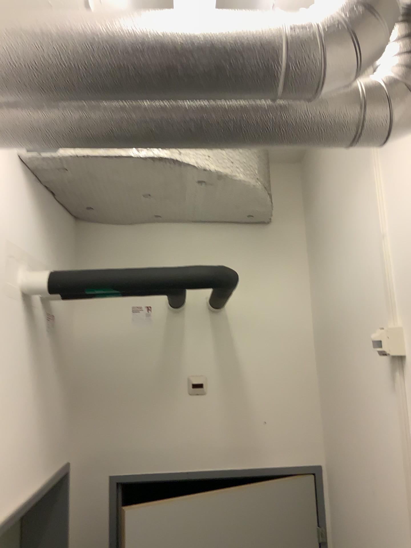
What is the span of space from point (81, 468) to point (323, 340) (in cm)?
126

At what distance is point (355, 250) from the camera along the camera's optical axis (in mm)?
1682

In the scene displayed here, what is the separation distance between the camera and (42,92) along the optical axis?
0.82 metres

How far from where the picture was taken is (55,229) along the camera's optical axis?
1.95m

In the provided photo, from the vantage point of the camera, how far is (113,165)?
1.63m

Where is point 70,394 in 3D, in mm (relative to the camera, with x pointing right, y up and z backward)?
(-634, -595, -2158)

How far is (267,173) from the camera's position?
2.47m

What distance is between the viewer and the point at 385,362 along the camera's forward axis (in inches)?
56.6

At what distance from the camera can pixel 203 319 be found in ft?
7.42

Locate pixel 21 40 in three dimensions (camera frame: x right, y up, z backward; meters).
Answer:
(-0.29, 0.36, -0.72)

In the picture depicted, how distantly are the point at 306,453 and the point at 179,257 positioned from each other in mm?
1133

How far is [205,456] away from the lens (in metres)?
2.15

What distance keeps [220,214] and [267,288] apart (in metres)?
0.46

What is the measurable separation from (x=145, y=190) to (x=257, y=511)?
1.46 m

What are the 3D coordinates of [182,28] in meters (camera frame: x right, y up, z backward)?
(-0.04, 0.38, -0.73)

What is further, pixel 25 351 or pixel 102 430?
pixel 102 430

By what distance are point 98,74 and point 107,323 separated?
1.62 m

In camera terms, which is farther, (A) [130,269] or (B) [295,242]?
(B) [295,242]

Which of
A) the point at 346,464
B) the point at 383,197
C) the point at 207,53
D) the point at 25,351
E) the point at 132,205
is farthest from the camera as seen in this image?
the point at 132,205

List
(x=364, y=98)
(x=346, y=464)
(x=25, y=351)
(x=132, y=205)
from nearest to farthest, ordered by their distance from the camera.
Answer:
(x=364, y=98) < (x=25, y=351) < (x=346, y=464) < (x=132, y=205)

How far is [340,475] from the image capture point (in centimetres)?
192

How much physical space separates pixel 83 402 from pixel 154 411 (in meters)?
0.34

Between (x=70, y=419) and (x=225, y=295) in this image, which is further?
(x=70, y=419)
